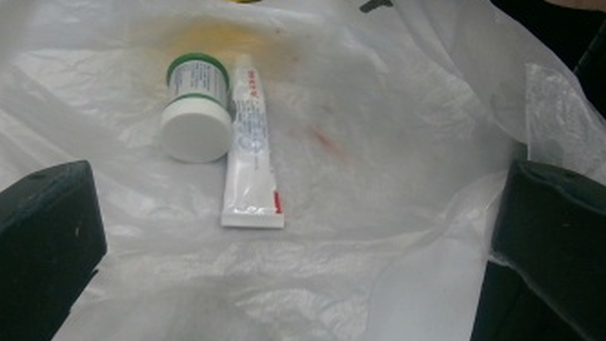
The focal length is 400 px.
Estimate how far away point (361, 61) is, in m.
0.322
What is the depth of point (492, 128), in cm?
29.5
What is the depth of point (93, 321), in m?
0.176
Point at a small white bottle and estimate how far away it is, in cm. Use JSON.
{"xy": [197, 121], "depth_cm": 21.5}
